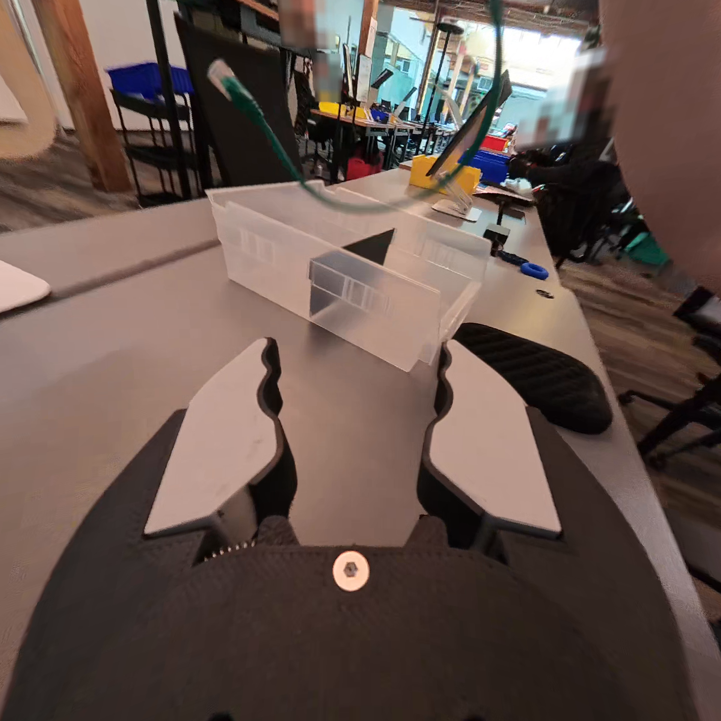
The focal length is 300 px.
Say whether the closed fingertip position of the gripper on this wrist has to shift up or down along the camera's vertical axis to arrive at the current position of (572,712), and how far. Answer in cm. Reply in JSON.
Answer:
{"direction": "down", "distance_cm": 5.2}

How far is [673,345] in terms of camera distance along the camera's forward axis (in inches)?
88.01

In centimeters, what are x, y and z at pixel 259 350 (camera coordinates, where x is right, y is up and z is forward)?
(-3.9, 0.4, 11.6)

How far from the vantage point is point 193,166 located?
2.047 meters

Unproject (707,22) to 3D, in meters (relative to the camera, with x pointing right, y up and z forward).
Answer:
(0.210, 0.205, 0.183)

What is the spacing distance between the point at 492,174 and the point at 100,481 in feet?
6.694

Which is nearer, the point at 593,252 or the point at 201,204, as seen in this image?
the point at 201,204

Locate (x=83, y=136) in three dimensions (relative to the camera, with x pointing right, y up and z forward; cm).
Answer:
(-197.0, 159.4, 214.8)

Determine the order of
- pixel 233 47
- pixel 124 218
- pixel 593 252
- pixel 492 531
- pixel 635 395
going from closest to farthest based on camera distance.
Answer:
pixel 492 531
pixel 124 218
pixel 233 47
pixel 635 395
pixel 593 252

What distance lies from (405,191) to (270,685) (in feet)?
4.648

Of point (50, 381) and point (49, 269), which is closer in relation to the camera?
point (50, 381)

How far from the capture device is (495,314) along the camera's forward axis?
18.72 inches

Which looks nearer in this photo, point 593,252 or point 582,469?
point 582,469

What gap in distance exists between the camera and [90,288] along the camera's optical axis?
1.077 feet

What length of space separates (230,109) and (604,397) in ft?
3.398

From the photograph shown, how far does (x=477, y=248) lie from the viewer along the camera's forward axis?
1.336 feet

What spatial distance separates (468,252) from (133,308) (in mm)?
407

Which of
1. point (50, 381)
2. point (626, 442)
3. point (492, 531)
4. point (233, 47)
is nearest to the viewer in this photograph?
point (492, 531)

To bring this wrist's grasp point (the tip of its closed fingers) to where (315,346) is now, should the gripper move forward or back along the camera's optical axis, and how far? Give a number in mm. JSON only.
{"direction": "forward", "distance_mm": 181}

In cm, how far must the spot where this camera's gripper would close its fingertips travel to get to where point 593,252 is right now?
480.6

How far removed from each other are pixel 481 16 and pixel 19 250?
7099 millimetres

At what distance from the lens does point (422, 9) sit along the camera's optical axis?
487.4 centimetres

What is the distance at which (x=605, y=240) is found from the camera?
4046mm

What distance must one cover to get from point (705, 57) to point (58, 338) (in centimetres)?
51.6

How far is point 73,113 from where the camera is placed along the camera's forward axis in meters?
2.075

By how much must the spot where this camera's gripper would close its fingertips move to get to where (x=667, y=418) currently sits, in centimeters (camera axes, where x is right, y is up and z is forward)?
(65.1, -13.1, 49.8)

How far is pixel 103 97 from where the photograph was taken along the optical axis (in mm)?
2086
